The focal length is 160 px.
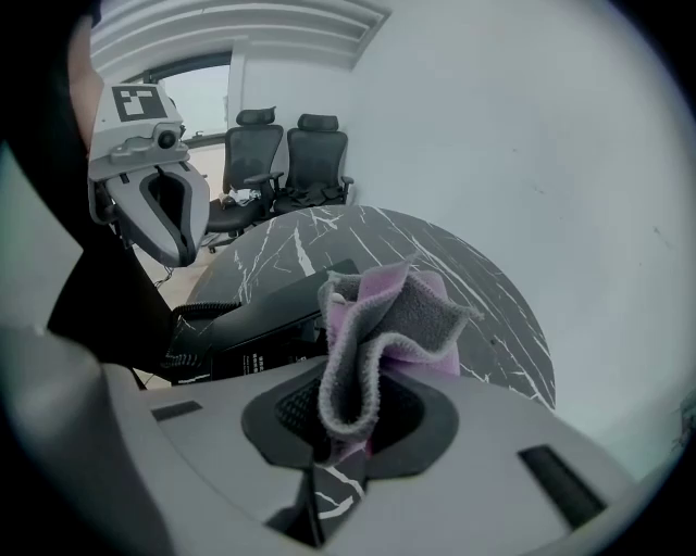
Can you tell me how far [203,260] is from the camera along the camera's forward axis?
3.750ft

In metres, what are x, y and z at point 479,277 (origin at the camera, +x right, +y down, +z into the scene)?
(0.342, 0.003, 0.383)

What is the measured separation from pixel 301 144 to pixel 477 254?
4.815 ft

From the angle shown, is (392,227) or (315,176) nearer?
(392,227)

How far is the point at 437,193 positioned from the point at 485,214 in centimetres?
23.5

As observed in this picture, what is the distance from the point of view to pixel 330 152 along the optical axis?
1.19m

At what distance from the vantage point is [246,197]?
0.99 meters

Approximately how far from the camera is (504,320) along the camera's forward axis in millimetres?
287

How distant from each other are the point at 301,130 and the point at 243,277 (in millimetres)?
1483

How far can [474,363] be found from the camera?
0.702 feet

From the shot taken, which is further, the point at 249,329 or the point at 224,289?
the point at 224,289

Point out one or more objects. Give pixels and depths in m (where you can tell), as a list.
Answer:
- phone (262,321): 0.151 m
- bunched cloth (380,326)
- counter (358,234): 0.417 m

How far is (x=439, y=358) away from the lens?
87 mm

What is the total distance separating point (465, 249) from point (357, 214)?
0.38 metres

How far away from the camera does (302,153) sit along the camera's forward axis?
1149mm

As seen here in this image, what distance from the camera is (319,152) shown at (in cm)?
117.0

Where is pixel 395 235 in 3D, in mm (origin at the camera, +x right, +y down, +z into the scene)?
(119, -116, 446)

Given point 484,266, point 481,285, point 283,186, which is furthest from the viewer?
point 283,186
